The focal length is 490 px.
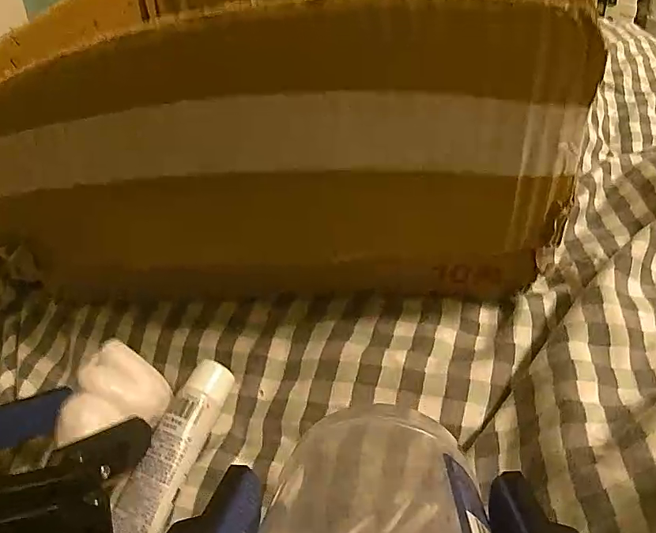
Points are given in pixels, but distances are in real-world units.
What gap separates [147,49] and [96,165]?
0.176ft

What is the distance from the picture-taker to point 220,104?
0.150 metres

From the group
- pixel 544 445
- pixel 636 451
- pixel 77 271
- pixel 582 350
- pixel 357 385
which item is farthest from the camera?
pixel 77 271

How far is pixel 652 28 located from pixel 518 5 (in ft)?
6.121

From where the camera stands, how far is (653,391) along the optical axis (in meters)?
0.149

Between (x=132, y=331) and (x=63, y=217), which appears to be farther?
(x=132, y=331)

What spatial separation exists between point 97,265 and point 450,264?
16.1cm

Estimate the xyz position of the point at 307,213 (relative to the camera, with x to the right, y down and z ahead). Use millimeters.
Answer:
(-8, -20, 184)

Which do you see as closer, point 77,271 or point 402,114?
point 402,114

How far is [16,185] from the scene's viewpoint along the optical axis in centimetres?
17.7

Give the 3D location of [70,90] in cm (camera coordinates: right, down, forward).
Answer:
(-8.9, -6.4, 14.6)

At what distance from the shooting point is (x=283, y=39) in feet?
0.439

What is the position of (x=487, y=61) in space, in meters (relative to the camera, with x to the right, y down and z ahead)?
(0.045, -0.063, 0.132)

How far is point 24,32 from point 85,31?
0.200ft

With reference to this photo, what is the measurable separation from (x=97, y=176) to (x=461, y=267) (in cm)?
15.3

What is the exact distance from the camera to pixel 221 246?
201mm

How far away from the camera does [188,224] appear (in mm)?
191

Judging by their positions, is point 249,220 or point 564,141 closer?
point 564,141

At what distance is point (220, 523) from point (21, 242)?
18.8cm

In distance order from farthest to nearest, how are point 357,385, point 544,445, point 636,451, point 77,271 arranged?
point 77,271 → point 357,385 → point 544,445 → point 636,451

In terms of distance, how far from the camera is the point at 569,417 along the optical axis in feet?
0.491

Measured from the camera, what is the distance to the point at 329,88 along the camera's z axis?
0.145 meters

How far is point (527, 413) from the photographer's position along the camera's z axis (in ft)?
0.541
